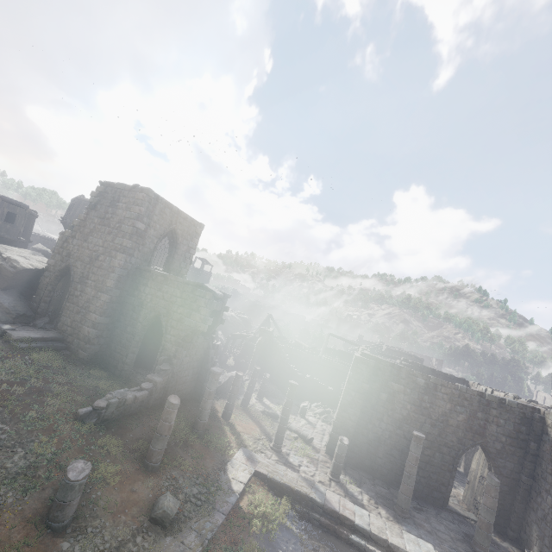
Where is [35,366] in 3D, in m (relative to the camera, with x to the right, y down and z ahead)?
(-10.72, 4.06, 12.31)

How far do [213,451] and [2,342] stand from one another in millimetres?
11688

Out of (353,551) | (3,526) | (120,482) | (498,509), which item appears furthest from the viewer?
(498,509)

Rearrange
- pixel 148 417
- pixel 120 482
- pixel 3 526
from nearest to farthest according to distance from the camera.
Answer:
pixel 3 526, pixel 120 482, pixel 148 417

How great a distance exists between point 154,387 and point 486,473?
19.1 meters

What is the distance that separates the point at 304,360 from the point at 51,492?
2885 cm

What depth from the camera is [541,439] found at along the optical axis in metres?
14.9

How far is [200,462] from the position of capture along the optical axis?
12062 millimetres

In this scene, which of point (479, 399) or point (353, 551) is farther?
point (479, 399)

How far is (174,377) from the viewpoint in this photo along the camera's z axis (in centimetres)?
1523

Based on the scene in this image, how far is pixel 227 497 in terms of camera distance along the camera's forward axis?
10938 mm

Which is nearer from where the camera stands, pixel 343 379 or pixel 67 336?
pixel 67 336

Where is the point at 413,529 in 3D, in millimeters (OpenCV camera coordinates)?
(6472, 11909, 12984)

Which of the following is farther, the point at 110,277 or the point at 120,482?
the point at 110,277

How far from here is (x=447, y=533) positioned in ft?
44.1

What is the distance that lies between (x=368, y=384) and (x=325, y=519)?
25.9 feet

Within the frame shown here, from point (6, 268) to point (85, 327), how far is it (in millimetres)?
6272

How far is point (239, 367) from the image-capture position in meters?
35.6

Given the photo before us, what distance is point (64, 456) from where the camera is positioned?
9.03 meters

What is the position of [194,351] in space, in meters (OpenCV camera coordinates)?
(-4.88, 4.52, 16.53)

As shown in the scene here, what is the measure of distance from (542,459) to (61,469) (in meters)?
21.8

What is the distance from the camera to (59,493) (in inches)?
287

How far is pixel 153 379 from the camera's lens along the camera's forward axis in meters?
13.8
